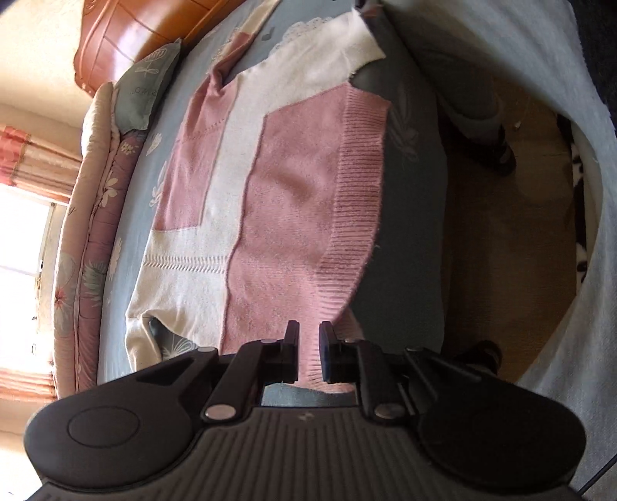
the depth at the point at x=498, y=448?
38 millimetres
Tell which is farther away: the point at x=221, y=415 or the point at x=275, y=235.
the point at x=275, y=235
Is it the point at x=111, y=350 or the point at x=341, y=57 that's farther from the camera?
the point at x=111, y=350
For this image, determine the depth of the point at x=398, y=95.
233 millimetres
